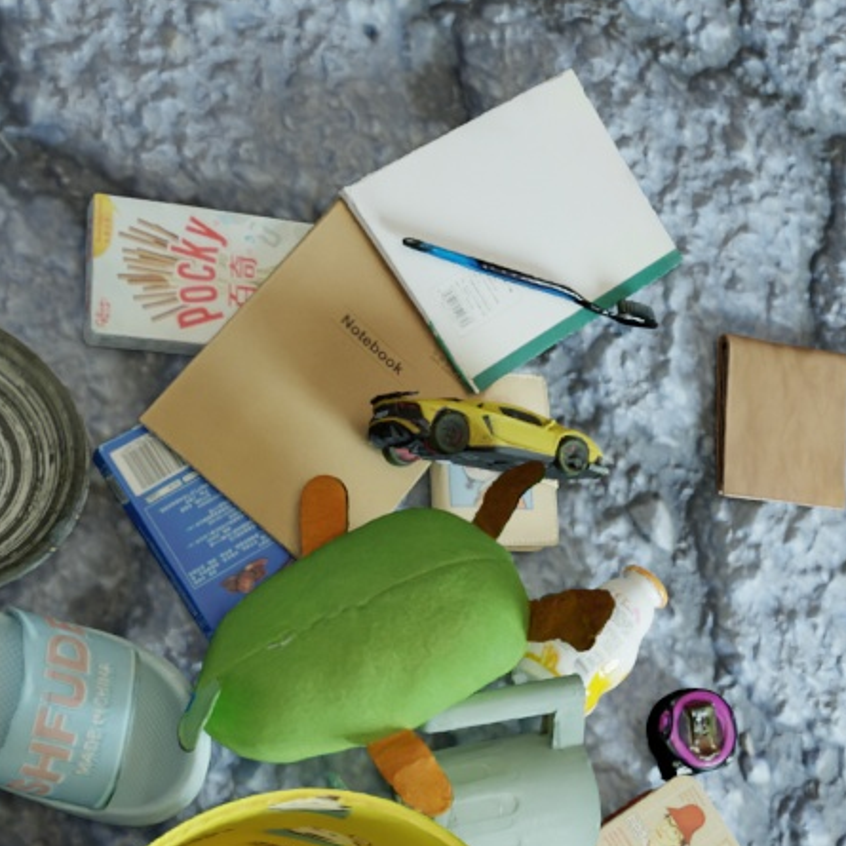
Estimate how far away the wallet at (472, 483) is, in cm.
111.0
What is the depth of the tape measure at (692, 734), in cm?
113.1
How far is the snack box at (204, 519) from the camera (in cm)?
102.9
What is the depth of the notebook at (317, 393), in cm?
105.3
